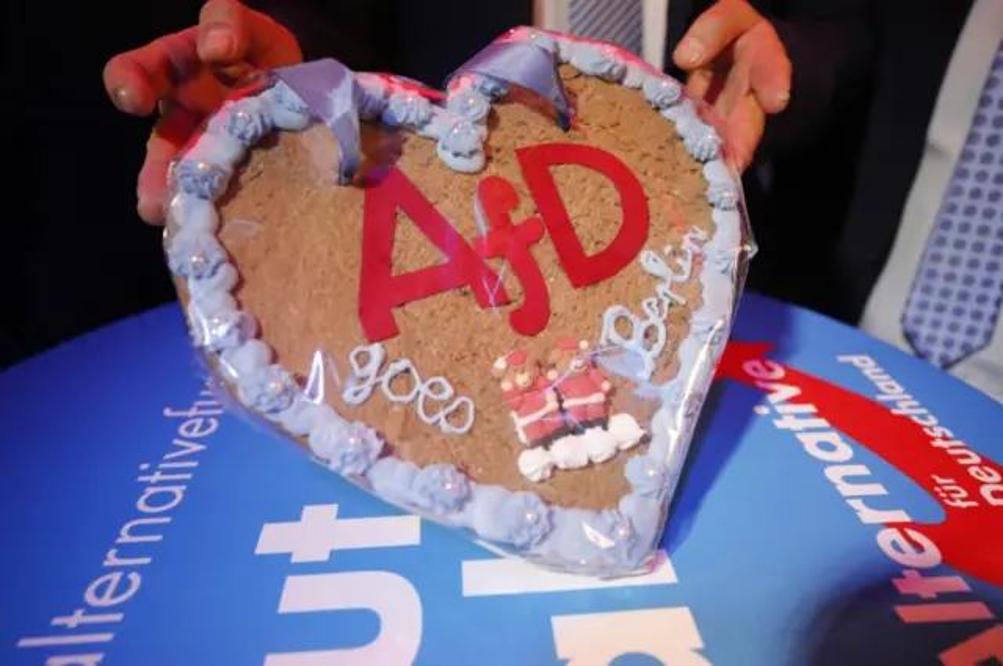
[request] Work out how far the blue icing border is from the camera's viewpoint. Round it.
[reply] 19 inches
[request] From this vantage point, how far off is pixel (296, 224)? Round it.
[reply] 20 inches
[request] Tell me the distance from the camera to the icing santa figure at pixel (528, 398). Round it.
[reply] 20 inches
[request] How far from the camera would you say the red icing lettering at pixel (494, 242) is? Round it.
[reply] 21 inches
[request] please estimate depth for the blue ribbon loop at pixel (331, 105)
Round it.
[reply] 19 inches
